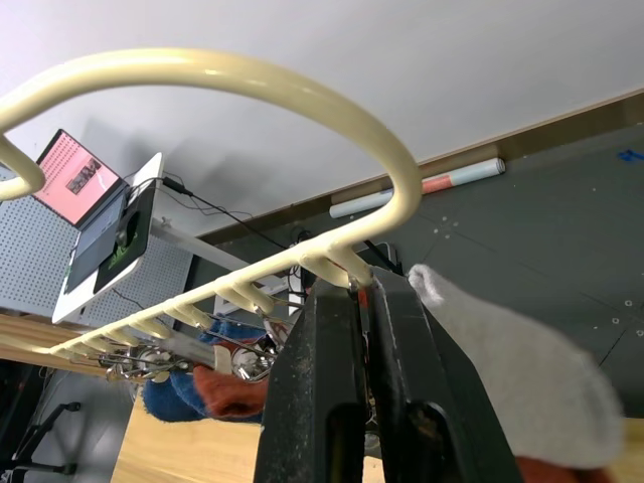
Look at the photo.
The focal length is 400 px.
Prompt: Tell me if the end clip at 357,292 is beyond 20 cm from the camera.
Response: no

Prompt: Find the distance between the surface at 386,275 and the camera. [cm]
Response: 8.5 cm

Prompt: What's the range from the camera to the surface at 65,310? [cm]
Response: 114.8 cm

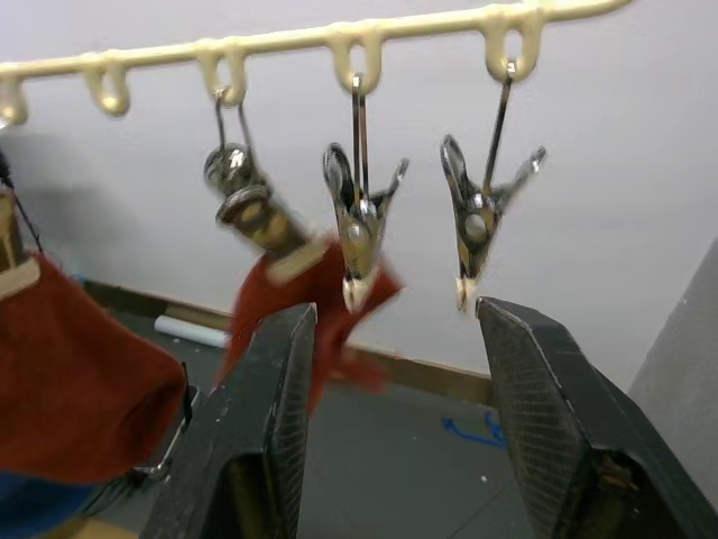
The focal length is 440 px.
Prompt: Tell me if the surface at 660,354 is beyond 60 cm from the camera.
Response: yes

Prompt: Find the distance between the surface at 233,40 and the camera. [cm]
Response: 16.1 cm

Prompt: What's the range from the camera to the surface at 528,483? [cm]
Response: 7.6 cm

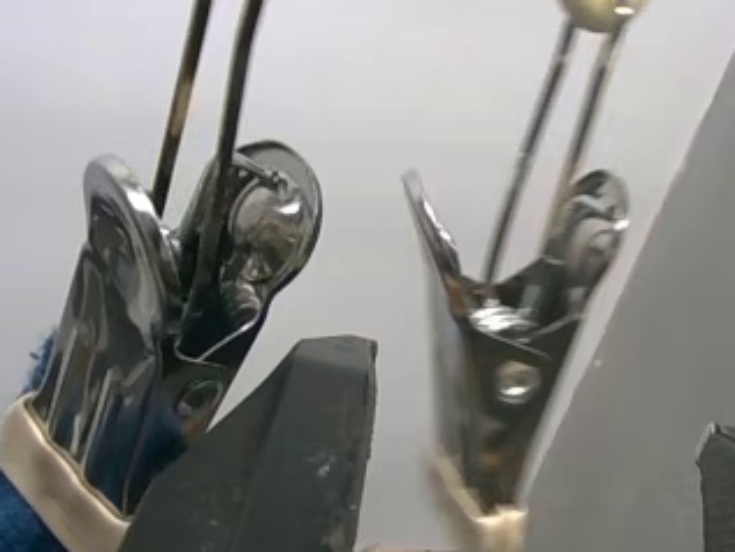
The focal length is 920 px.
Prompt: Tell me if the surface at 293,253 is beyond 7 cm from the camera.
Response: yes

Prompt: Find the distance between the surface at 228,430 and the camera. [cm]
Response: 8.0 cm

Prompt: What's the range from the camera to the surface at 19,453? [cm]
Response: 13.3 cm

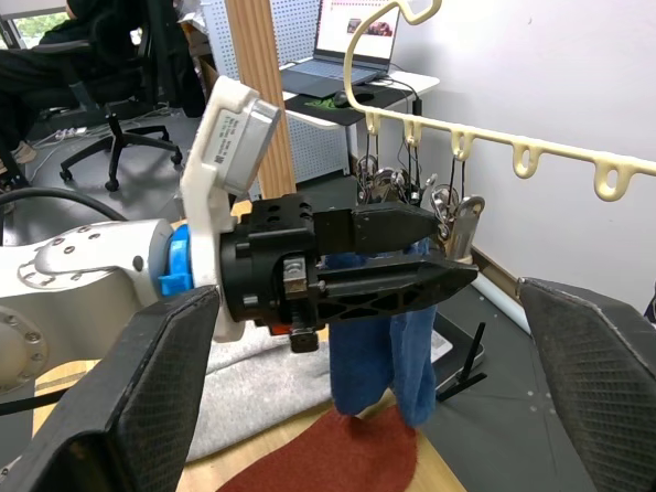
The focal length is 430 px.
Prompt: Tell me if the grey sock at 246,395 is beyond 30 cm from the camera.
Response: yes

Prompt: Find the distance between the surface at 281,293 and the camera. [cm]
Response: 18.5 cm

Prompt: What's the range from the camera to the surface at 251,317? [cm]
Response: 19.1 cm

